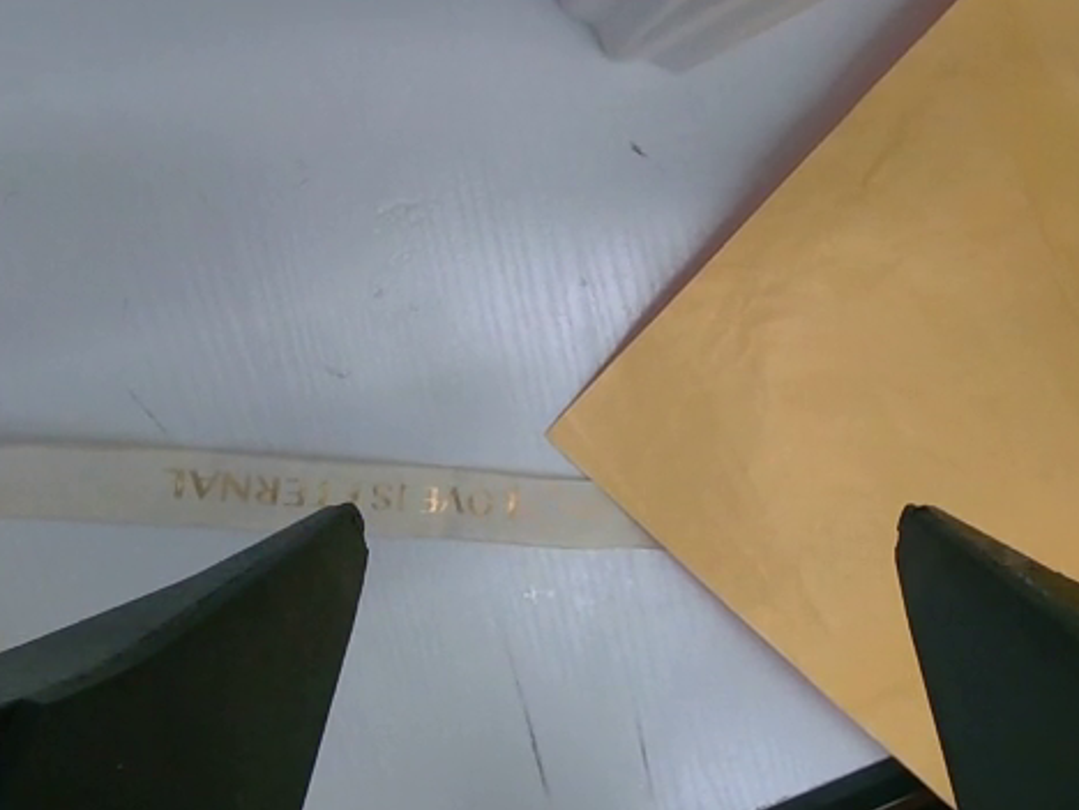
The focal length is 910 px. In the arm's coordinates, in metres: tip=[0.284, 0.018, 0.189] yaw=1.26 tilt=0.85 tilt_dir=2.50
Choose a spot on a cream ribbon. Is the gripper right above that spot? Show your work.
Cream ribbon: at (167, 488)
Going straight down, the gripper lands at: (461, 428)
Offset right in the image: about -0.091 m
Offset up in the image: about -0.015 m
Image right, in the arm's axes = (cos(yaw), sin(yaw)) = (cos(1.26), sin(1.26)) = (0.306, 0.952)
Image up, in the arm's axes = (-sin(yaw), cos(yaw)) = (-0.952, 0.306)
Move = offset right * image right + offset up * image up = -0.091 * (0.306, 0.952) + (-0.015) * (-0.952, 0.306) = (-0.014, -0.091) m
Target = tip + move = (0.284, 0.018) + (-0.014, -0.091) = (0.270, -0.073) m
Length of the move = sqrt((-0.014)^2 + (-0.091)^2) = 0.092 m
Lined up (within 0.02 m)? 0.092 >= 0.02, so no
